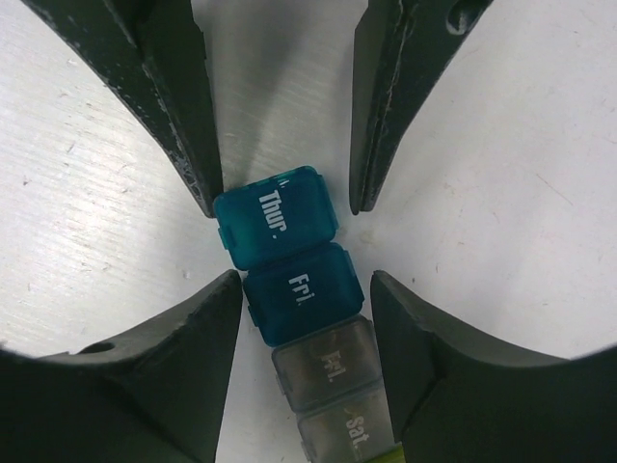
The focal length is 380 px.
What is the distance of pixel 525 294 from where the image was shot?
17.2cm

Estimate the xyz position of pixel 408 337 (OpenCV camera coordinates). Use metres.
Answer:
(0.025, 0.026, 0.094)

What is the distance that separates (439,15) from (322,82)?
79 millimetres

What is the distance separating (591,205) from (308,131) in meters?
0.136

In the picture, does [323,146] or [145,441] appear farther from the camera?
[323,146]

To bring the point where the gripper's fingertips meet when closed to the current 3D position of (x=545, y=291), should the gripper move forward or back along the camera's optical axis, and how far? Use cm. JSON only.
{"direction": "forward", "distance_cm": 2.4}

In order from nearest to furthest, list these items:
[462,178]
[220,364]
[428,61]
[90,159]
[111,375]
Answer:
[111,375] → [428,61] → [220,364] → [90,159] → [462,178]

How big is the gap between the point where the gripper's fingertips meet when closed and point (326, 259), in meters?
0.018

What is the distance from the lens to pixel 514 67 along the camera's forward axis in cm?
16.3

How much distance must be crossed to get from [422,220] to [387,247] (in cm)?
2.0

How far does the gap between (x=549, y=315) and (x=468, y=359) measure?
0.466 ft

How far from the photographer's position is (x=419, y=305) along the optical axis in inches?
4.15

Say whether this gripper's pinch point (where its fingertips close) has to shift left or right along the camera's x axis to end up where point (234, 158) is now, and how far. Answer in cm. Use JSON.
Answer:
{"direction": "left", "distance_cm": 2.9}

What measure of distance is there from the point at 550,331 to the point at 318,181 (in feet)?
0.441

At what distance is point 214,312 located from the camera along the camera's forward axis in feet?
0.356

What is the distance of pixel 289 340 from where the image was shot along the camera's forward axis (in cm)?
13.7

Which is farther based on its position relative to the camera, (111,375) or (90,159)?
(90,159)

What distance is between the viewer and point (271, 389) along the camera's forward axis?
16.0 centimetres

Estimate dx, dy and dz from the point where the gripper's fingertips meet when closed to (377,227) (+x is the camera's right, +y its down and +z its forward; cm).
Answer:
(3.0, -2.1, 1.1)

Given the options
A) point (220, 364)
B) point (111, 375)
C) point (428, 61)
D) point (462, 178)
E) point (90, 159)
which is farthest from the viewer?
point (462, 178)

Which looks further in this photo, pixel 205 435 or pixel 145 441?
pixel 205 435

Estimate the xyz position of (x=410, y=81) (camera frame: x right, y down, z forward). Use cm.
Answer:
(2.5, -3.8, 9.3)

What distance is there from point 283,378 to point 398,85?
4.15 inches

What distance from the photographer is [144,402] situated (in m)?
0.063

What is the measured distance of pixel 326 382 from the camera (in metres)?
0.139

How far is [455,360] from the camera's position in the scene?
2.56 inches

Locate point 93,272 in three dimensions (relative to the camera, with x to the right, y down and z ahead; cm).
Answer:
(-8.6, 1.5, 14.7)
